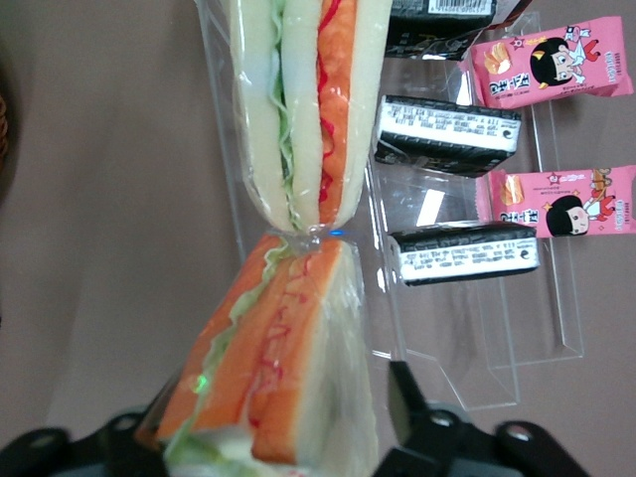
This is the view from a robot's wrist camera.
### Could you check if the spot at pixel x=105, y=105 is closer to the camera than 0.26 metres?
No.

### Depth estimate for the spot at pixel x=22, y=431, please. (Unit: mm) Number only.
369

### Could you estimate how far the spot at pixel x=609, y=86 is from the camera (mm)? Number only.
273

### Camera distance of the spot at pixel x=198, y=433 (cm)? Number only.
9.9

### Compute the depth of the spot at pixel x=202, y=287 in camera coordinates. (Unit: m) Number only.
0.356

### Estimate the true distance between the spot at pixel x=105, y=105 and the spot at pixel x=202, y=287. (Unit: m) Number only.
0.190

